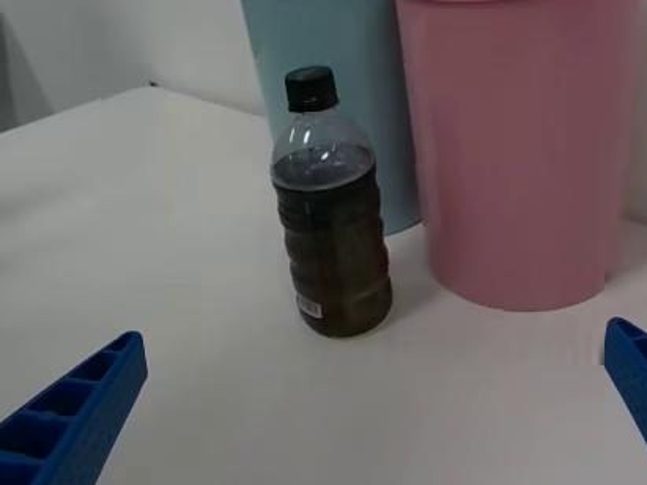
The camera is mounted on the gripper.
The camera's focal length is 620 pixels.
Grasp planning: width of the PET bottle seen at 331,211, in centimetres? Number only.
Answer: 6.8
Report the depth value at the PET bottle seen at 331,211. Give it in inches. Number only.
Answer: 15.2
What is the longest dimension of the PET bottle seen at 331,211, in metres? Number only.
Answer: 0.185
